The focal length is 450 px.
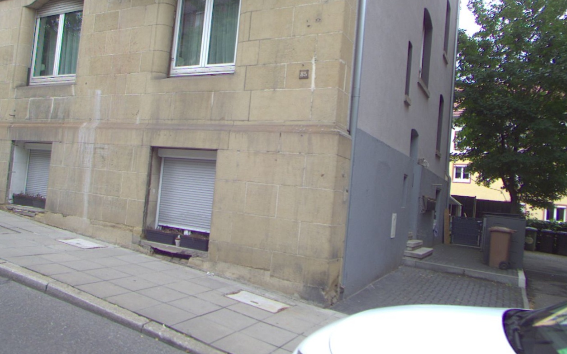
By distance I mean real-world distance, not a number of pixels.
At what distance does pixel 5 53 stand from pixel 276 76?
23.7 feet

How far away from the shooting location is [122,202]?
309 inches

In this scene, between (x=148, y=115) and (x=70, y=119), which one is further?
(x=70, y=119)

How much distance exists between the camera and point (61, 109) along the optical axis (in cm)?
889

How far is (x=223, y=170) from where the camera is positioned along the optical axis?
6.96m

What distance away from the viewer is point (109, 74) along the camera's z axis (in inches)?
329

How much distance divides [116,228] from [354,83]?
480cm

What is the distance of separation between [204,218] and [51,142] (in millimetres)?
4097

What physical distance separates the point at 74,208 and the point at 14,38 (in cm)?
450

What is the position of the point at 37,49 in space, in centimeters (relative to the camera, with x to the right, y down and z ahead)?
(-570, -284, 986)

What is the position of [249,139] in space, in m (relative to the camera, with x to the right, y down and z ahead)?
(-0.53, -0.56, 6.78)

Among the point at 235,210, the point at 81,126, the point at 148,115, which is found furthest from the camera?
the point at 81,126

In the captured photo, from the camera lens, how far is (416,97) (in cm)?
1136

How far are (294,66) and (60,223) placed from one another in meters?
5.53

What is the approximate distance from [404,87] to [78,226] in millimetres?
7324

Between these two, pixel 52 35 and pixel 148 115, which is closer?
pixel 148 115

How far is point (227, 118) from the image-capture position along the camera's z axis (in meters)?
7.12

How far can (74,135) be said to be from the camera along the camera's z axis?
8.54 meters

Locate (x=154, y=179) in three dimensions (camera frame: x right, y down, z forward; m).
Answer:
(-2.31, 0.04, 7.79)

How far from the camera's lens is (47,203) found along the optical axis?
8.74 m

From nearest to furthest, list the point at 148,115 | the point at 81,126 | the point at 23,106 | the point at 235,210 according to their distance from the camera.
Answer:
the point at 235,210
the point at 148,115
the point at 81,126
the point at 23,106

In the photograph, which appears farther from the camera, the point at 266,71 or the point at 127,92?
the point at 127,92

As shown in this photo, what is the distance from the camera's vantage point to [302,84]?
656cm
